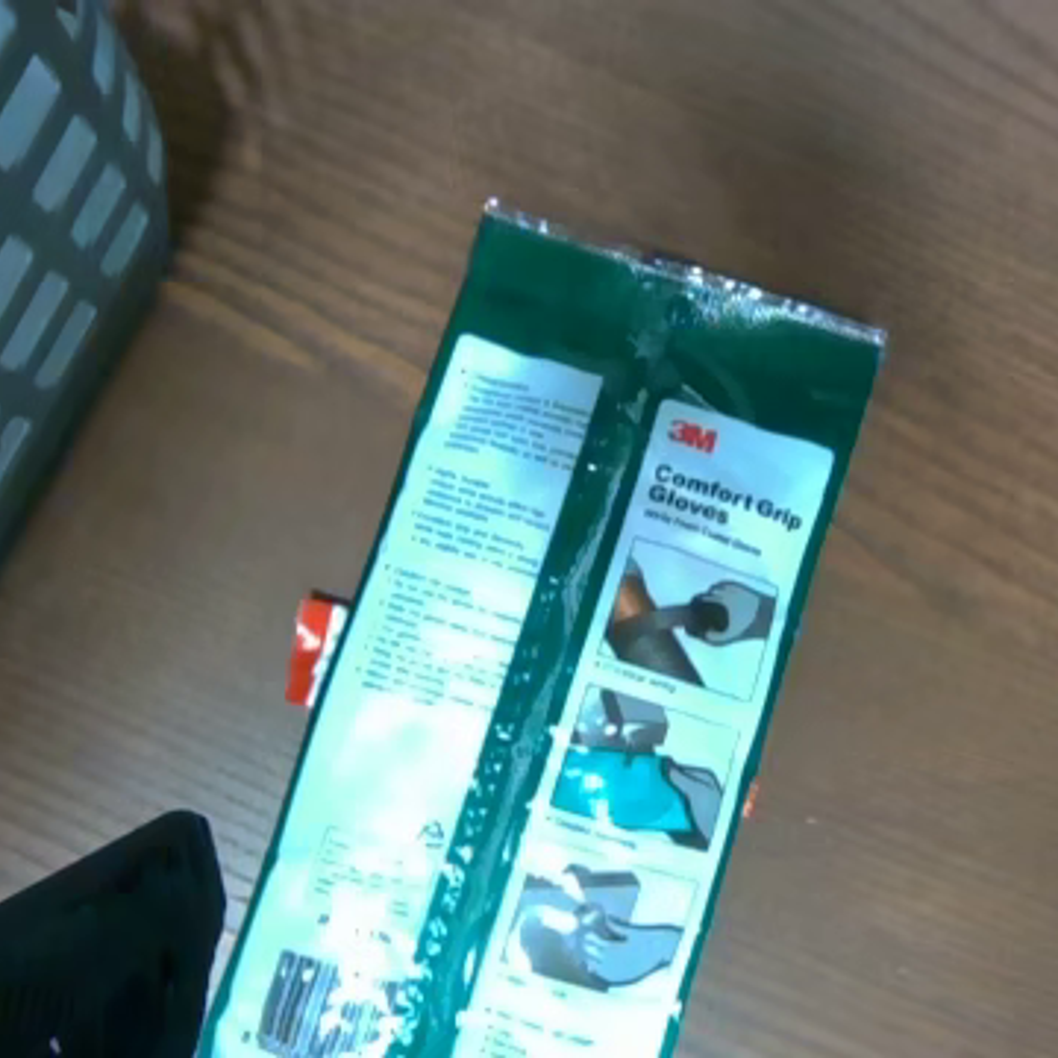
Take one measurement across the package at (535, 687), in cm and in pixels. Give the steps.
True span ≈ 13.5 cm
Edges: (344, 629), (761, 755)
Span in pixels = √((761 - 344)² + (755 - 629)²) = 436 px
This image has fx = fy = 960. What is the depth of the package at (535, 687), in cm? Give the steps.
Depth = focal length × true span / span in pixels = 960 × 13.5 / 436 = 29.7 cm
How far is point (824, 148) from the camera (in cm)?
35.3
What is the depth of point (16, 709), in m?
0.297
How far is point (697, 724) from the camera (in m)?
0.296
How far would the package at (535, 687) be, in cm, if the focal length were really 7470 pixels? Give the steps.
Depth = focal length × true span / span in pixels = 7470 × 13.5 / 436 = 231.3 cm
